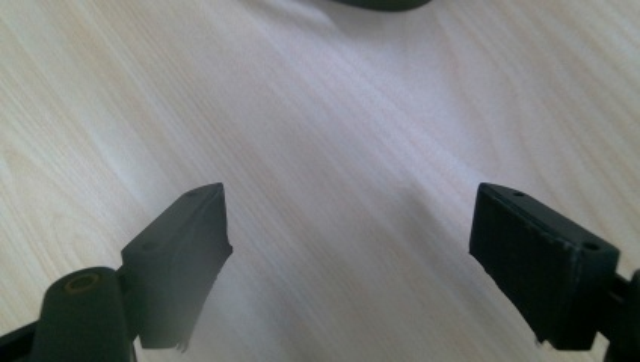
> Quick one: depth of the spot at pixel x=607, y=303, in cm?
6.3 cm
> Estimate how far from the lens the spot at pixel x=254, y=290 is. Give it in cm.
14.5 cm
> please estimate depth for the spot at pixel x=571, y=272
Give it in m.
0.063 m
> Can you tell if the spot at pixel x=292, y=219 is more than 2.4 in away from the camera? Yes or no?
Yes
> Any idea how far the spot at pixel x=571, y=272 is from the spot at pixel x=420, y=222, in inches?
3.0 in
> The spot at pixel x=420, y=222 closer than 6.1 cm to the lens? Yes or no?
No
